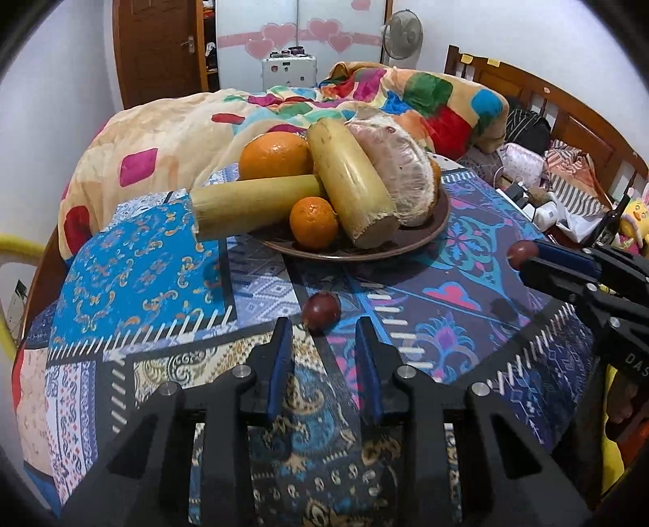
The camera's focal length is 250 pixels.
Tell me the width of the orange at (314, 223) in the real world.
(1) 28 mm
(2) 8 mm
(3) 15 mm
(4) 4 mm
1
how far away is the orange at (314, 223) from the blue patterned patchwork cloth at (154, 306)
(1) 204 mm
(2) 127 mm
2
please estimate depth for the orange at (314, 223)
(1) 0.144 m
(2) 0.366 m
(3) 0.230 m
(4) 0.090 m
1
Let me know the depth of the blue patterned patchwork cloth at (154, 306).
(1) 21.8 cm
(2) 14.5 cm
2
